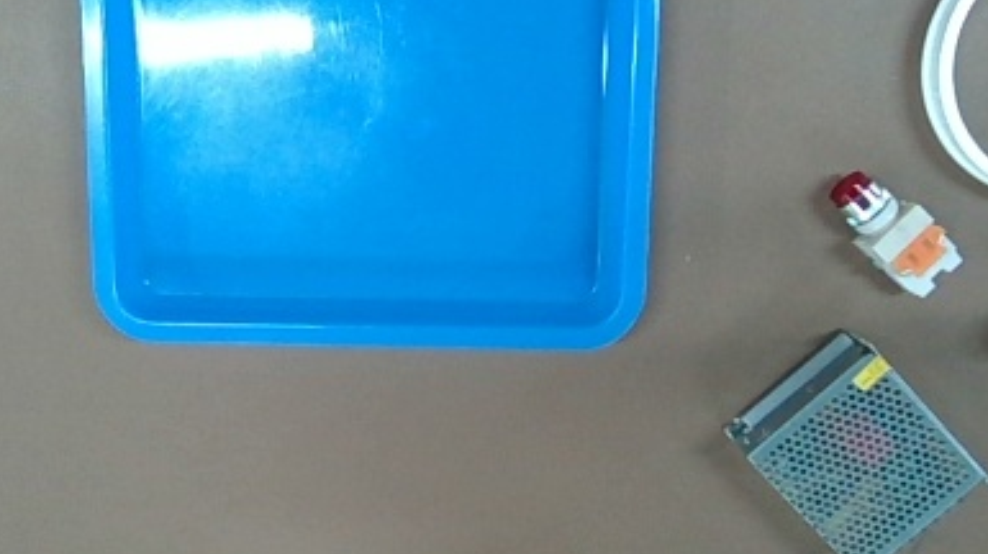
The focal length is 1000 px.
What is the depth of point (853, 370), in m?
0.587
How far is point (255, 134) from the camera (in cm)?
61.3
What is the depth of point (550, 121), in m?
0.605
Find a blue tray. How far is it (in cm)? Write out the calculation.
Location: (373, 101)
Edges: (88, 119), (653, 119)
Apparent size = 653 - 88 = 565 px
Real size ≈ 33.1 cm
Depth = focal length × real size / apparent size = 1000 × 33.1 / 565 = 58.6 cm
